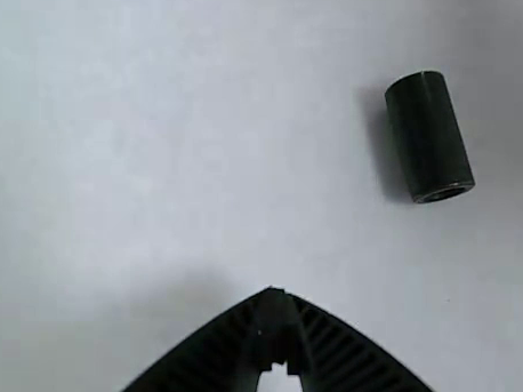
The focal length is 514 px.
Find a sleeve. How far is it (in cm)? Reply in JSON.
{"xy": [430, 136], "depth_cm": 14.4}
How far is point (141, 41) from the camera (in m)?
0.171
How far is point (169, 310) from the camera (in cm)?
15.3
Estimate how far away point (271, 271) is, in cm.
15.4
